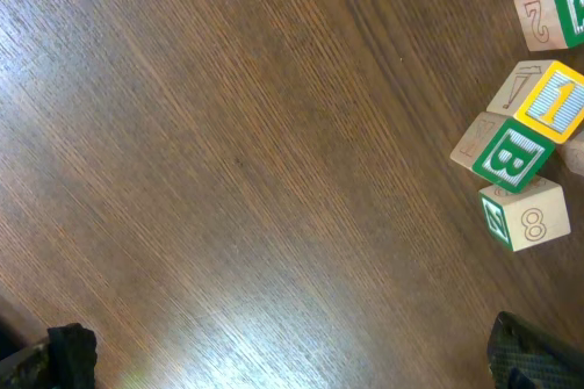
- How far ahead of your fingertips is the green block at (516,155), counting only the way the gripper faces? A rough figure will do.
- 11 centimeters
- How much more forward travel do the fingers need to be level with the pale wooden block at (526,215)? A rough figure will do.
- 11 centimeters
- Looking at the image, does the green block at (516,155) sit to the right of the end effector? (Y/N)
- Y
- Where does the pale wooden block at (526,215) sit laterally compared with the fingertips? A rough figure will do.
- 13 centimeters to the right
